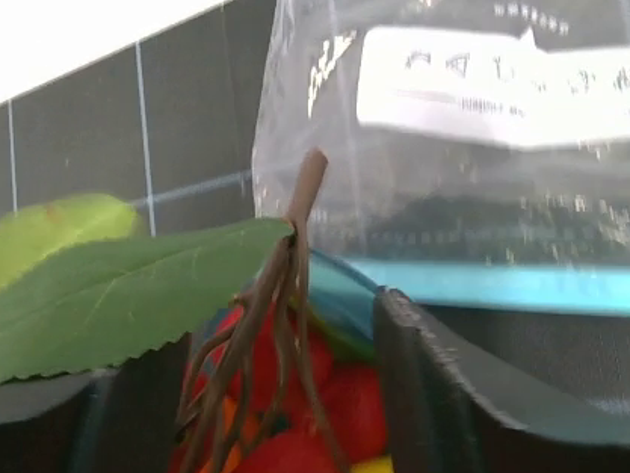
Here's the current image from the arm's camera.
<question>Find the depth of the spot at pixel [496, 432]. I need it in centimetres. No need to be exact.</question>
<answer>7 centimetres</answer>
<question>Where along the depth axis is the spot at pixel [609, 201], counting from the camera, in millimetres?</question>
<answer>181 millimetres</answer>
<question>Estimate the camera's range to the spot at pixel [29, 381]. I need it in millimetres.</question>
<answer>84 millimetres</answer>
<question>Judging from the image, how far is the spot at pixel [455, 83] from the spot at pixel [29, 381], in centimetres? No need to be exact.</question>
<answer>16 centimetres</answer>
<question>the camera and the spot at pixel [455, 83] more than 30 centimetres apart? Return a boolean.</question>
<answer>false</answer>
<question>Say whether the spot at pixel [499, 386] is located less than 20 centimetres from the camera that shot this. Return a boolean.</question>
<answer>true</answer>
